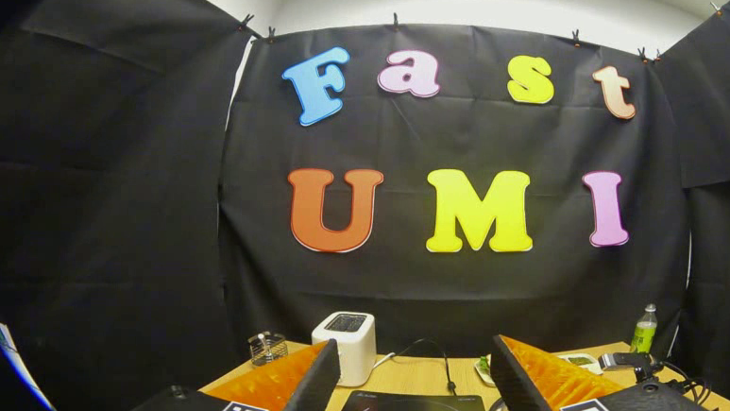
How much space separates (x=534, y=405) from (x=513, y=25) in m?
1.733

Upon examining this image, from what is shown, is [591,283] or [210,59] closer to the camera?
[591,283]

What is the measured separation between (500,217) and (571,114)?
0.548 m

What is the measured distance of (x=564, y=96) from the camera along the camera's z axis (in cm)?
90.0

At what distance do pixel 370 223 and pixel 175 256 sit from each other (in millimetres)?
632

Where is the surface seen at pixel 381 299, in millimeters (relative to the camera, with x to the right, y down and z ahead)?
(41, 325, 875)

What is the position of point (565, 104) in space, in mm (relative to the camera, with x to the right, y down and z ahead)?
(732, -448, 894)

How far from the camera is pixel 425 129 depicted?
37.97 inches

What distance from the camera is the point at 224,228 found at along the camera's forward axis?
0.957 m

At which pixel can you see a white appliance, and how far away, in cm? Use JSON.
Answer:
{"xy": [348, 345], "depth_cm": 57.2}

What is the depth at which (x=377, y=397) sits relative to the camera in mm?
467

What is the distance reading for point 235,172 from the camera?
98.4 centimetres

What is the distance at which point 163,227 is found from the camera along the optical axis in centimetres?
76.0

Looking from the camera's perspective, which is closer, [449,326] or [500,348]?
[500,348]

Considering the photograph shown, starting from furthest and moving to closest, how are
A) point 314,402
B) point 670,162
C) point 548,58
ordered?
point 548,58, point 670,162, point 314,402

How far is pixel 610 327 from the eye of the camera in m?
0.662

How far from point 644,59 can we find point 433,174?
1.341 meters

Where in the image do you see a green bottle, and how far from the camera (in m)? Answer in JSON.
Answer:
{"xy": [644, 331], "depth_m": 0.423}

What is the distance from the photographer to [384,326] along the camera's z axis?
856 millimetres
